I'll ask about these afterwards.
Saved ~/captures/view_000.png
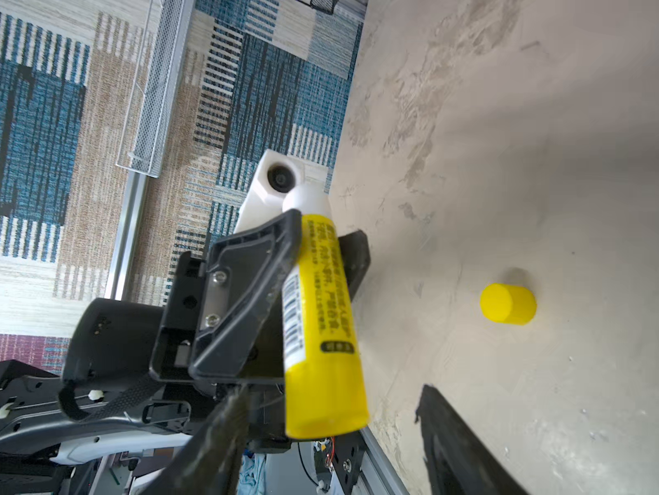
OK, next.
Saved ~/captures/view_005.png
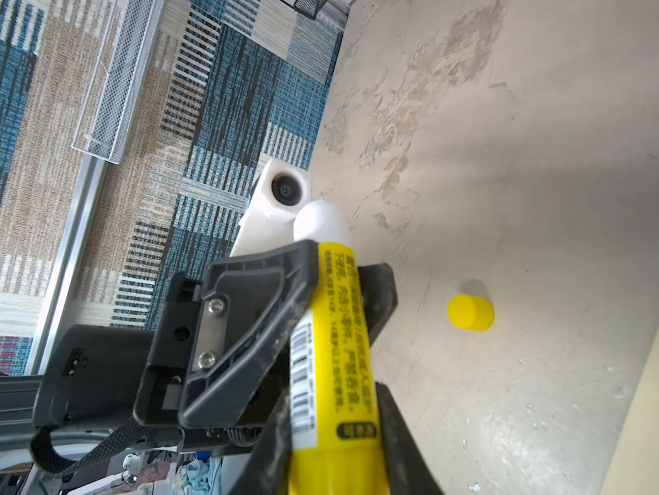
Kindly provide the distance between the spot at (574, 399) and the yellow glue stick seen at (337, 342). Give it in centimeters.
roughly 18 centimetres
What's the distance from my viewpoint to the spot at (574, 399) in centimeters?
roughly 17 centimetres
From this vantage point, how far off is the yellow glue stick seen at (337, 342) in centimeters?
roughly 8 centimetres
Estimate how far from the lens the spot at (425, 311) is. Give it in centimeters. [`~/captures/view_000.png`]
roughly 29 centimetres
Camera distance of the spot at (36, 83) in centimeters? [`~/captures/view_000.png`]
roughly 51 centimetres
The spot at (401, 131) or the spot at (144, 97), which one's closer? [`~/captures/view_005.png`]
the spot at (401, 131)
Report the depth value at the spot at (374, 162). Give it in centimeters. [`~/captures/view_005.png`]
roughly 41 centimetres
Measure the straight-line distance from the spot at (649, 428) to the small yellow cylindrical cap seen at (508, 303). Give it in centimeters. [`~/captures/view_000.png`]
roughly 8 centimetres
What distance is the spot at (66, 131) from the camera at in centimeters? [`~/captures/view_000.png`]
roughly 53 centimetres
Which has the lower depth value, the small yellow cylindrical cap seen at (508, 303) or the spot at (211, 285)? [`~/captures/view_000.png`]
the spot at (211, 285)
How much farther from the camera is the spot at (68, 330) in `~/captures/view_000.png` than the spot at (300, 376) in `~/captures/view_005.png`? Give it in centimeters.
50 centimetres
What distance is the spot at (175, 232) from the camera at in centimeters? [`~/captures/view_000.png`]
roughly 62 centimetres
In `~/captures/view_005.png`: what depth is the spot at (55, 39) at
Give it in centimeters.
roughly 49 centimetres
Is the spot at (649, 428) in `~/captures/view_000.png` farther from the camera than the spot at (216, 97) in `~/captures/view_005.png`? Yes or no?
no
